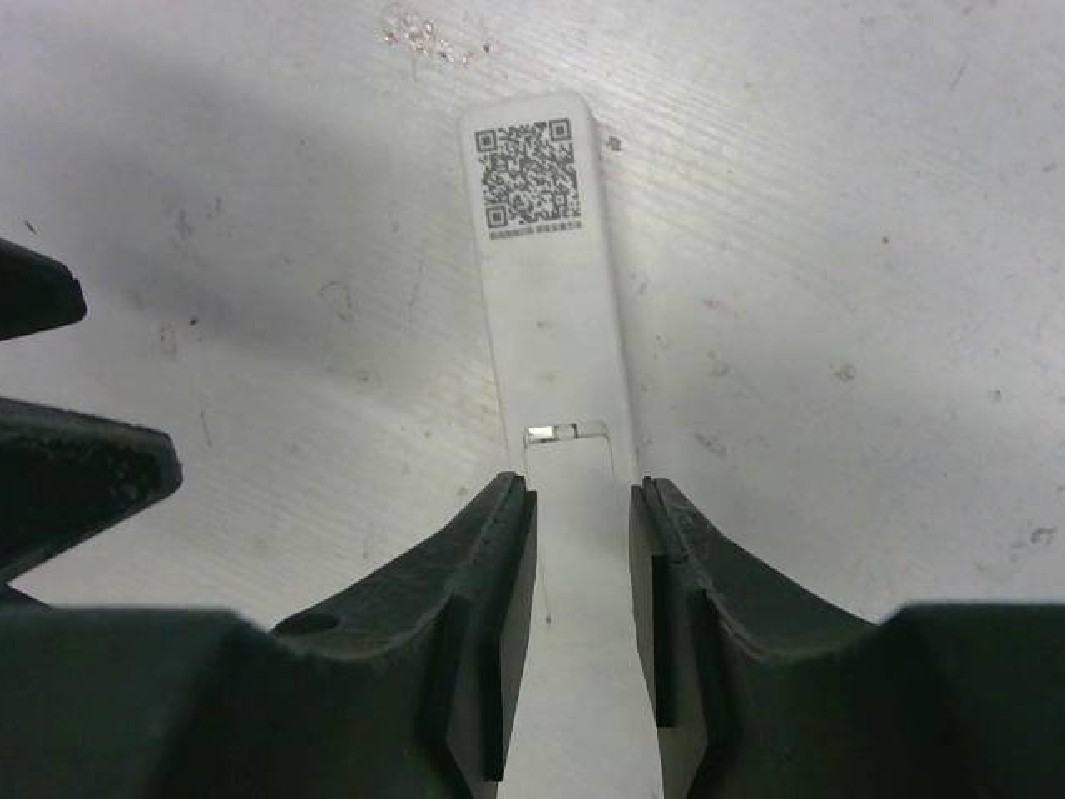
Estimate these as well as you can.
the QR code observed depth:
19 cm
